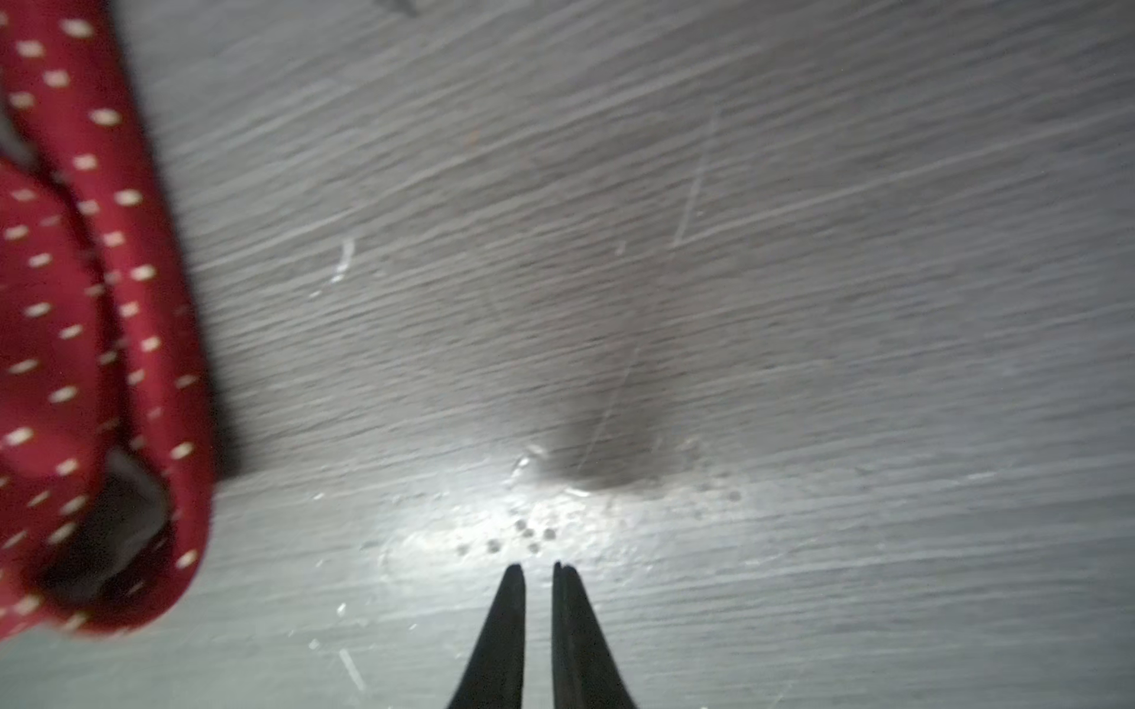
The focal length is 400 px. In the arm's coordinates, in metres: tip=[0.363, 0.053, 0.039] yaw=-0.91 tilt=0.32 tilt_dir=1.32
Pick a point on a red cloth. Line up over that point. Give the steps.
Red cloth: at (100, 348)
Where the gripper would land: (555, 521)
Offset right in the picture ~ -0.131 m
Offset up in the picture ~ 0.047 m
Picture right, in the arm's axes = (cos(yaw), sin(yaw)) = (cos(-0.91), sin(-0.91)) = (0.614, -0.790)
Picture up, in the arm's axes = (-sin(yaw), cos(yaw)) = (0.790, 0.614)
Move = offset right * picture right + offset up * picture up = -0.131 * (0.614, -0.790) + 0.047 * (0.790, 0.614) = (-0.043, 0.132) m
Goal = tip + move = (0.363, 0.053) + (-0.043, 0.132) = (0.320, 0.185) m
Distance to move = sqrt((-0.043)**2 + 0.132**2) = 0.139 m
Lined up already (within 0.02 m)? 0.139 >= 0.02, so no
